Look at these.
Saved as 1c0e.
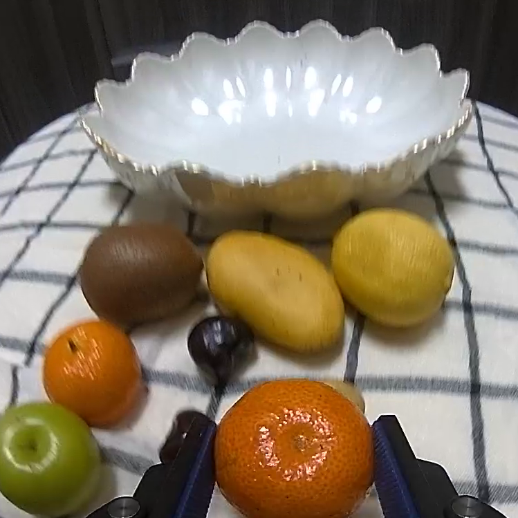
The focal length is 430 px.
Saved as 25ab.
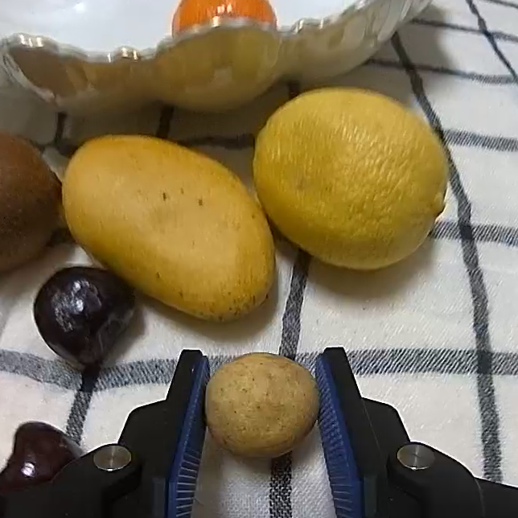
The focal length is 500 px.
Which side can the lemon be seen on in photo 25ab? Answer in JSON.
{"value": "right"}

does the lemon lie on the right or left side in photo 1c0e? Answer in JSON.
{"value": "right"}

